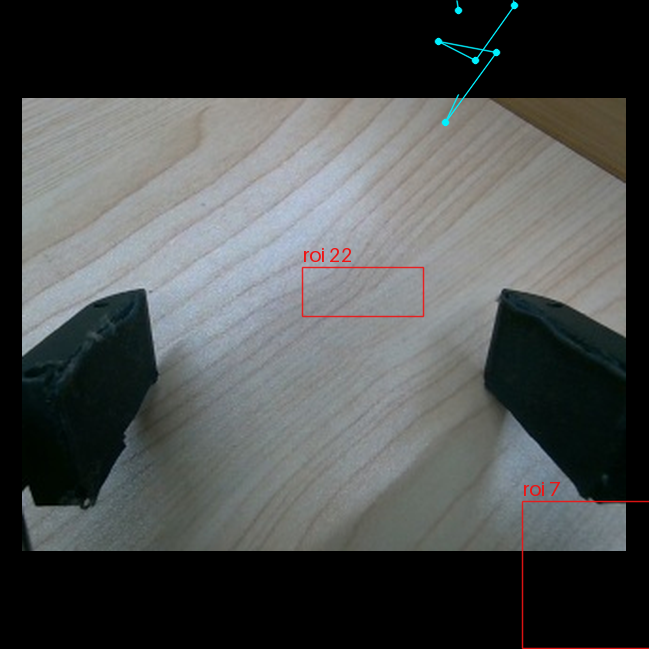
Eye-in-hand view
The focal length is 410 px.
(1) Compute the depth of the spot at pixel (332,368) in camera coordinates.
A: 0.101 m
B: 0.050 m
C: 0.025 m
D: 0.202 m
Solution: A: 0.101 m
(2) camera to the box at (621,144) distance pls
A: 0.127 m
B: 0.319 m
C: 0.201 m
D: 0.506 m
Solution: A: 0.127 m
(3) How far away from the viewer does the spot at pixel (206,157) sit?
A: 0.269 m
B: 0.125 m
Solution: B: 0.125 m
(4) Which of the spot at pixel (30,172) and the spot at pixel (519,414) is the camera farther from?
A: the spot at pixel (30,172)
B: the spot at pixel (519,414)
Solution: A: the spot at pixel (30,172)
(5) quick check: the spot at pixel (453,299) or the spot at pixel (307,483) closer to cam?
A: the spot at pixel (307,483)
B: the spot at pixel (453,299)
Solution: A: the spot at pixel (307,483)
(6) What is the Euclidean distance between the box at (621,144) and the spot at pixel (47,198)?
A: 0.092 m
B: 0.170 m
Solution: B: 0.170 m
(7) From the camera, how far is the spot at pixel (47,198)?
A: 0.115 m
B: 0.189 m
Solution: A: 0.115 m
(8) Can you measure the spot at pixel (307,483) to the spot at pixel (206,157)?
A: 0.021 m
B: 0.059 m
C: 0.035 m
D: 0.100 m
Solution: D: 0.100 m
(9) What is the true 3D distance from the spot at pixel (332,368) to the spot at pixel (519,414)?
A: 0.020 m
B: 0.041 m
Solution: B: 0.041 m
